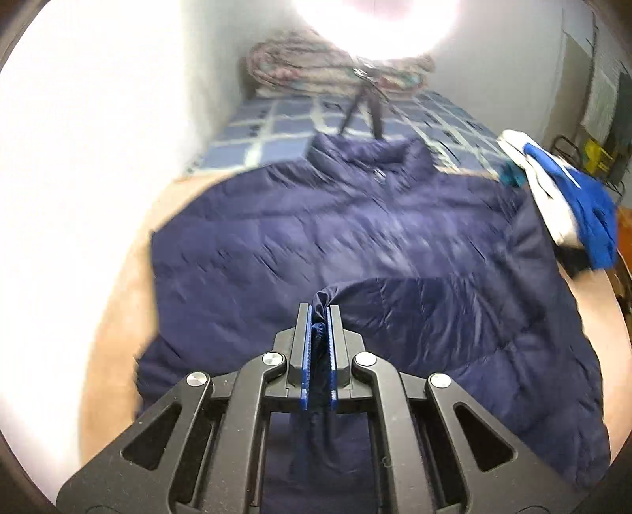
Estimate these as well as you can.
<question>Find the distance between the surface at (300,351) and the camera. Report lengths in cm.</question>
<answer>8.1 cm</answer>
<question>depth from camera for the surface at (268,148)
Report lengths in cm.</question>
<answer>51.8 cm</answer>
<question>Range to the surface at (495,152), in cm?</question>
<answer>58.0 cm</answer>
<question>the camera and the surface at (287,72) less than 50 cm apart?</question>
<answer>no</answer>
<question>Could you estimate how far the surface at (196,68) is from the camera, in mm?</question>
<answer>436 mm</answer>
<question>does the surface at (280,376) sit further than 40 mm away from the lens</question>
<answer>yes</answer>
